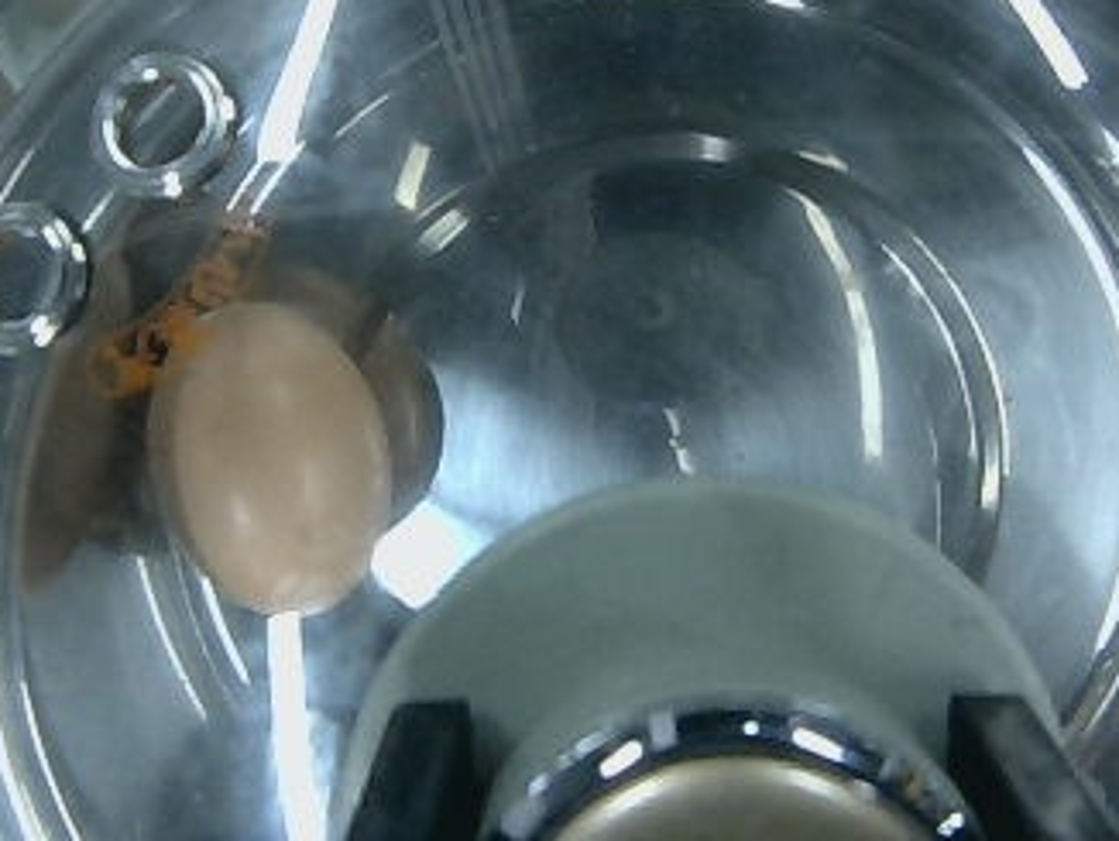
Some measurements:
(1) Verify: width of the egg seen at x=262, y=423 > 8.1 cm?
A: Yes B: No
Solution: B
